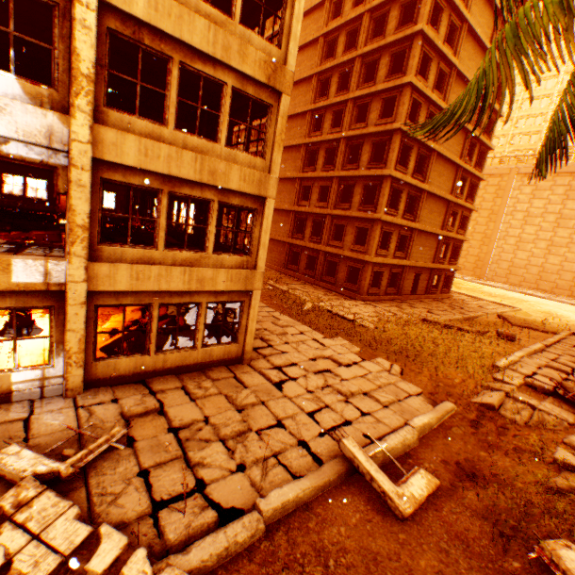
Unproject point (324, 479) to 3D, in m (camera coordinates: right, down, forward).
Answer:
(0.75, 3.86, 6.06)

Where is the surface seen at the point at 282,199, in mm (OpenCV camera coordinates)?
(-531, -9155, 31371)

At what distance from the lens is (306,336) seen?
46.8 ft

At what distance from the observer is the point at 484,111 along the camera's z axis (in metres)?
2.95

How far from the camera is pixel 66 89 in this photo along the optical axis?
241 inches

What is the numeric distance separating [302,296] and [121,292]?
46.1 feet

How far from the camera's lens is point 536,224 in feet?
151

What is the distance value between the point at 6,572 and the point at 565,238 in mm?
60237

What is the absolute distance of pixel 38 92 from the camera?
5889mm

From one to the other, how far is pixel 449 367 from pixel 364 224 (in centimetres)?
1366

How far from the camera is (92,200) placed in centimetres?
685

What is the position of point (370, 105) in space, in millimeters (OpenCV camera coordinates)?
(6345, -13848, 22845)

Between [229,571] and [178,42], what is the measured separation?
10348 mm

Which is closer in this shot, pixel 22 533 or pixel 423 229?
pixel 22 533

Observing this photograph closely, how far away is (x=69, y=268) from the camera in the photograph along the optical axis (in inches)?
266

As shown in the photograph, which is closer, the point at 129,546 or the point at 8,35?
the point at 129,546

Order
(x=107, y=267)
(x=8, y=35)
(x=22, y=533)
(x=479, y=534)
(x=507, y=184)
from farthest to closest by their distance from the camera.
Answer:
(x=507, y=184)
(x=8, y=35)
(x=107, y=267)
(x=479, y=534)
(x=22, y=533)

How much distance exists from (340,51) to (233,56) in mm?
23044

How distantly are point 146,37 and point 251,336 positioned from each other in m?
8.40

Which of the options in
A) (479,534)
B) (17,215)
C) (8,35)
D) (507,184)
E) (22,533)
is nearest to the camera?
(22,533)

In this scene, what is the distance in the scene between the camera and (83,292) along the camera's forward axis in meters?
7.03

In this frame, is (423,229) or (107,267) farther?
(423,229)

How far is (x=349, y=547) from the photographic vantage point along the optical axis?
5.02 m
